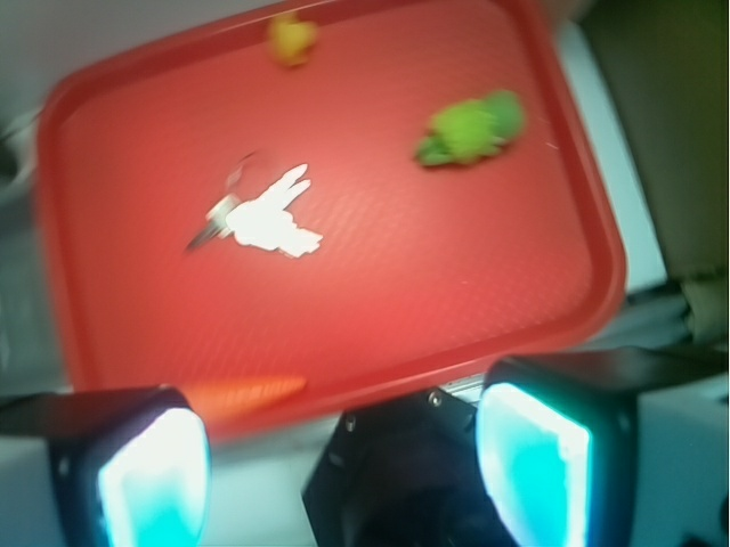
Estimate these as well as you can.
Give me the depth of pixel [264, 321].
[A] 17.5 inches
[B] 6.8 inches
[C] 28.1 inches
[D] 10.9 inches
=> D
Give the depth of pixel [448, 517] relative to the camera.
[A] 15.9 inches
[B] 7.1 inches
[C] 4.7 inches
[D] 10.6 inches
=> B
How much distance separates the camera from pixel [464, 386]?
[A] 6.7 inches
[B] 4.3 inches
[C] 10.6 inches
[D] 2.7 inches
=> C
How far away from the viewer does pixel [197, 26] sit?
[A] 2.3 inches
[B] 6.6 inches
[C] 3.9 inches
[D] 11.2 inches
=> D
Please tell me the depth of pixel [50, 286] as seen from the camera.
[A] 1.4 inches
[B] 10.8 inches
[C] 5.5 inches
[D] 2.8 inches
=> B
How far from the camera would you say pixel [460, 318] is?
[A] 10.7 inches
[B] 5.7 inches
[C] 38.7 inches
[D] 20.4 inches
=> A
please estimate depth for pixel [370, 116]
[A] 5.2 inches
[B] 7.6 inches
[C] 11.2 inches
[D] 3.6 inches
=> C
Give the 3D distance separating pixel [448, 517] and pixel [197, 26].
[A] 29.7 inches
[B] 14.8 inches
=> B
